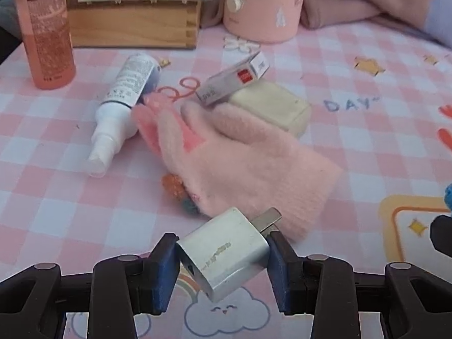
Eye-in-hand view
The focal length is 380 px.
(1) Find the true width of the white plug-in charger cube. In m, please. Roughly is fine. Answer in JSON.
Solution: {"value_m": 0.03}
